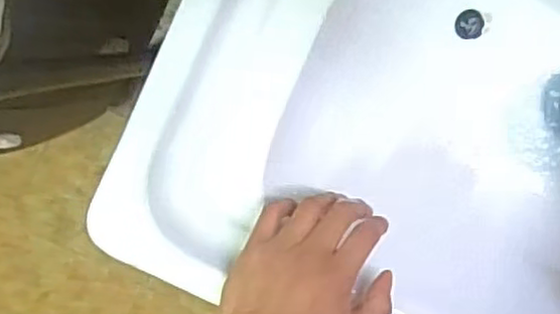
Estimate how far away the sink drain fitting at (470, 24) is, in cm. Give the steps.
Endpoints: (454, 24), (486, 24)
True span ≈ 2.9 cm
Span in the image = 486 - 454 = 32 px
Focal length ≈ 670 px
Distance from the camera = focal length · true span / span in the image = 670 · 2.9 / 32 = 60.7 cm
